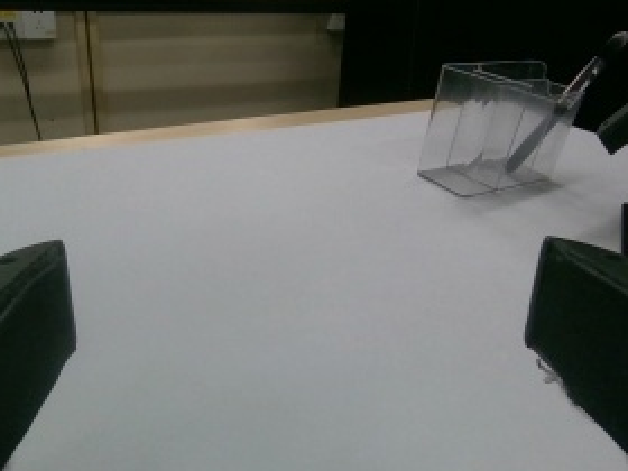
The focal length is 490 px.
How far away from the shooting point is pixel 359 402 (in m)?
0.222

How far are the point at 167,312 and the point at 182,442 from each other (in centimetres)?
8.1

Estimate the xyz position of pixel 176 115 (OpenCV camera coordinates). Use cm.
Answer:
(-47.2, -41.1, 160.7)

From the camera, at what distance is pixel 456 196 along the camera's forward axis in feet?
1.422

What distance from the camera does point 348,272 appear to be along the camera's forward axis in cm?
31.1

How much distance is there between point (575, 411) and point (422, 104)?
60.7cm

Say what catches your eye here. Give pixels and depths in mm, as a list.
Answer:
- organizer [485,126]: 403 mm

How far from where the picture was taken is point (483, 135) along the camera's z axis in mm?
407

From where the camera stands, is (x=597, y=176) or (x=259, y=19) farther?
(x=259, y=19)

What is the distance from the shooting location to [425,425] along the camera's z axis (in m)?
0.218

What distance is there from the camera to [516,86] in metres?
0.391

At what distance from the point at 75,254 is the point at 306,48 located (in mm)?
1683

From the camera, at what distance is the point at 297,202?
0.385m

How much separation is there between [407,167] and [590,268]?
398 mm

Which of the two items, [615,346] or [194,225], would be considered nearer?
[615,346]

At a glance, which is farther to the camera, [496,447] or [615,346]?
[496,447]

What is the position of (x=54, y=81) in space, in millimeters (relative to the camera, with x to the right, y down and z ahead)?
(-746, -444, 1303)

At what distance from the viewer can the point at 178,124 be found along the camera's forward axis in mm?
1624
